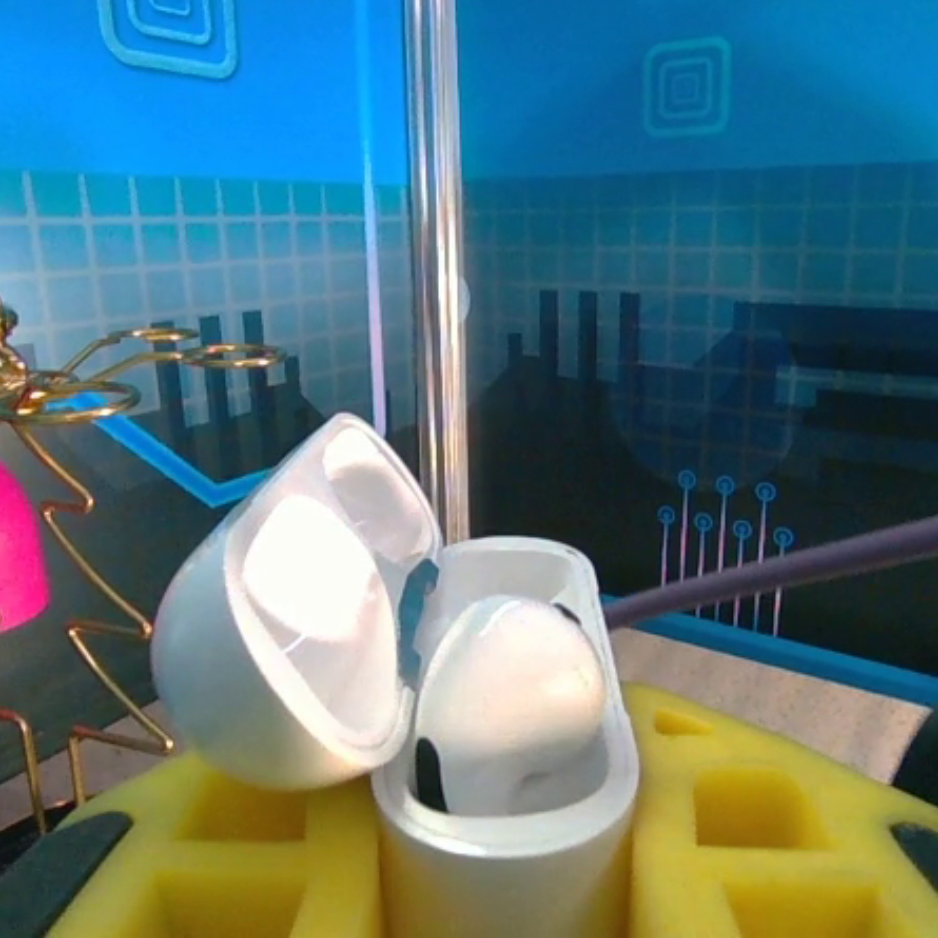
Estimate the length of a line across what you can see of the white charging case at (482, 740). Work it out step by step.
Real size ≈ 4.0 cm
Edge pixels: (232, 512), (626, 871)
Size in the image = sqrt((626 - 232)^2 + (871 - 512)^2) = 533 px
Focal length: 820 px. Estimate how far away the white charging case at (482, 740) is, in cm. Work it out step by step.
Depth = focal length * real size / size in the image = 820 * 4.0 / 533 = 6.2 cm
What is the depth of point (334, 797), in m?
0.07
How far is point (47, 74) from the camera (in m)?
0.53
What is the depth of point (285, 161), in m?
0.70
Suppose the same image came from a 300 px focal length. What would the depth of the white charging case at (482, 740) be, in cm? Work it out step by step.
Depth = focal length * real size / size in the image = 300 * 4.0 / 533 = 2.3 cm
